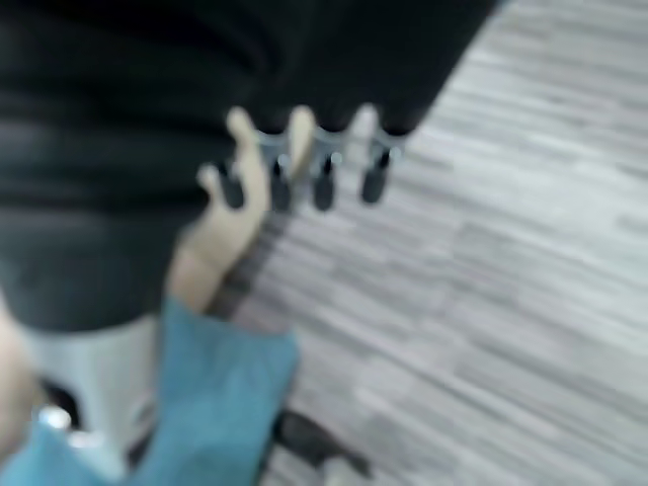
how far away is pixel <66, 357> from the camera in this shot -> 9.7 centimeters
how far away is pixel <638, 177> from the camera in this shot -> 72.0 centimeters
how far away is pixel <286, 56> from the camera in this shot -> 6.4 centimeters
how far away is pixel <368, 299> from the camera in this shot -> 72.1 centimeters
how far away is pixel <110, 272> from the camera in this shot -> 7.4 centimeters
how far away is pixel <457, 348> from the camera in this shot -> 64.3 centimeters
